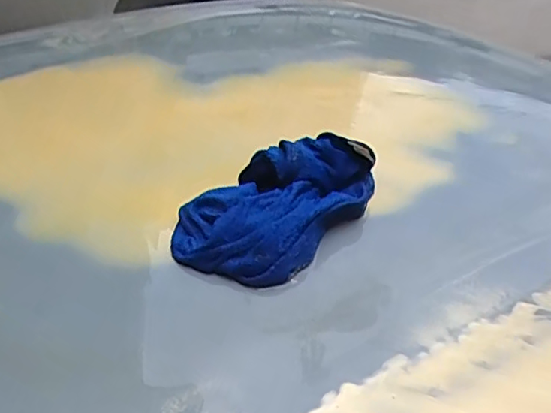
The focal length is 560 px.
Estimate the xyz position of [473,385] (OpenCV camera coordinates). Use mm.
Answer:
(131, 119, 369)

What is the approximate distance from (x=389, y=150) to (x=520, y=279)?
0.667ft

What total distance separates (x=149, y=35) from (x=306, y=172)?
131.4cm

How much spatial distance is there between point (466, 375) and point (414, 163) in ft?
0.858

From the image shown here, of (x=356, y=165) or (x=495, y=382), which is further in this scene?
(x=356, y=165)

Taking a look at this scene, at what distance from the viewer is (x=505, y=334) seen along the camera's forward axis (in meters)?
0.404

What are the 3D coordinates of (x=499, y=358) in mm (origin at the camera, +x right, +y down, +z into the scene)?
(156, 106, 387)

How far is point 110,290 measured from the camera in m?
0.484

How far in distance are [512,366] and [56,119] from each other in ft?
1.925

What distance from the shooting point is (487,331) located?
0.405 metres

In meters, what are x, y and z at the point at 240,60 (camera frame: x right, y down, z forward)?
(-0.106, -0.444, 1.693)

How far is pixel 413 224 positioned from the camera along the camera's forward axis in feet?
1.728

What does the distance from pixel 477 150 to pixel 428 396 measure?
1.109 feet

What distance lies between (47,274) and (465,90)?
885mm

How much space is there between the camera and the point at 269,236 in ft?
1.510

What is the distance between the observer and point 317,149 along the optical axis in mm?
529

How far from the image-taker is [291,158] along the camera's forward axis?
509 mm

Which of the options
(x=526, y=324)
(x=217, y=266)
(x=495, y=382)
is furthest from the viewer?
(x=217, y=266)

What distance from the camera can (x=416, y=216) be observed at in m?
0.530

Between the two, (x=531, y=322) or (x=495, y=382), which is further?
(x=531, y=322)

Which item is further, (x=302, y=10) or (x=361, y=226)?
(x=302, y=10)

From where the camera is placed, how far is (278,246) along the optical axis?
17.92 inches

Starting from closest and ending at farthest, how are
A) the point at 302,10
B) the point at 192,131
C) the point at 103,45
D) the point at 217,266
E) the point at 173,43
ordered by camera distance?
the point at 217,266
the point at 192,131
the point at 103,45
the point at 302,10
the point at 173,43
